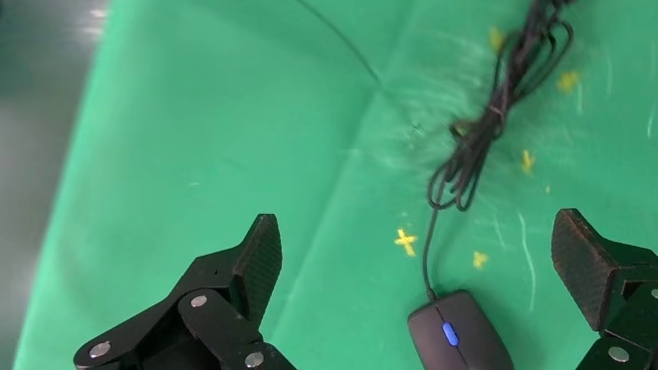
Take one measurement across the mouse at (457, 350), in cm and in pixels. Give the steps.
Actual size ≈ 5.8 cm
Edges: (424, 367), (495, 331)
Size in pixels = sqrt((495 - 424)^2 + (367 - 331)^2) = 80 px
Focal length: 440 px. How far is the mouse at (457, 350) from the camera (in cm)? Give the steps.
Distance = focal length * actual size / size in pixels = 440 * 5.8 / 80 = 31.9 cm
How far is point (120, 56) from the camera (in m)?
0.248
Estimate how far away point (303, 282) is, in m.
0.307
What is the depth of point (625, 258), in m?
0.116
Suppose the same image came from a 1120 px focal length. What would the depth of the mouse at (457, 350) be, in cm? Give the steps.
Distance = focal length * actual size / size in pixels = 1120 * 5.8 / 80 = 81.2 cm
